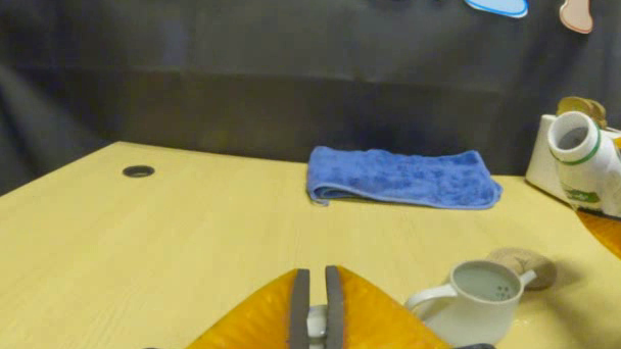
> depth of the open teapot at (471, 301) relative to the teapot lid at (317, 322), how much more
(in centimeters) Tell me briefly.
Around 10.4 cm deeper.
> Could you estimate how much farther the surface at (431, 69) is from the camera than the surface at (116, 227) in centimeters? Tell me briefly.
21.7 cm behind.
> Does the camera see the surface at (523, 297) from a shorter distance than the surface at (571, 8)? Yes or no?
Yes.
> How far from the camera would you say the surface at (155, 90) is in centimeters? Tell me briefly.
Approximately 57.5 cm.
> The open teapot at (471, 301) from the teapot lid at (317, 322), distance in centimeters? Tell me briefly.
Estimated: 16.0 cm.
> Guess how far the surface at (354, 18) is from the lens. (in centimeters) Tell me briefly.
Maybe 53.2 cm.
